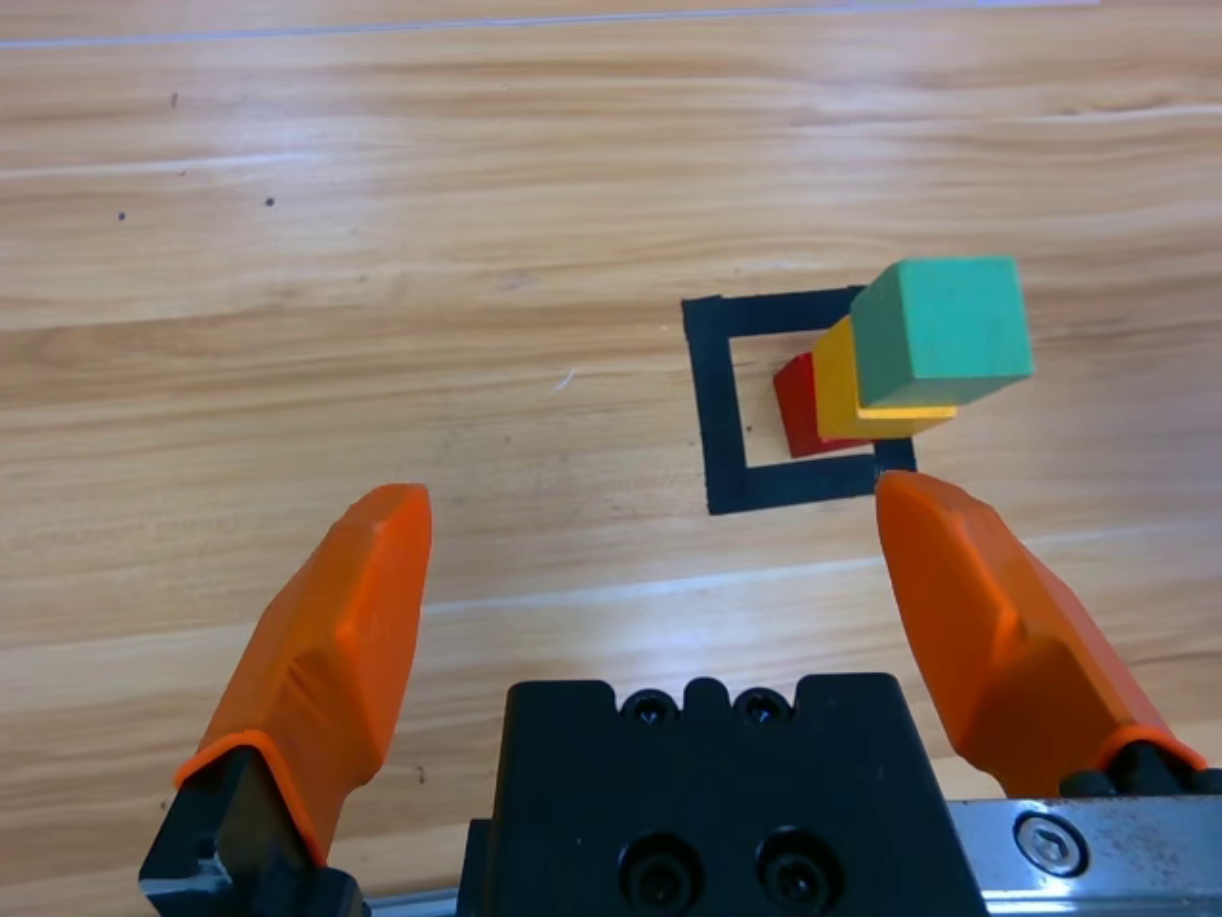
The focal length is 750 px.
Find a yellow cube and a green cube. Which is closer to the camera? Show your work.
Yellow cube: pixel (837, 400), depth ≈ 29.1 cm
Green cube: pixel (940, 323), depth ≈ 23.7 cm
Compare the depths: 23.7 < 29.1
Closer: green cube
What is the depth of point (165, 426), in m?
0.330
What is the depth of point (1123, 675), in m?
0.089
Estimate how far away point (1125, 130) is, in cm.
39.3
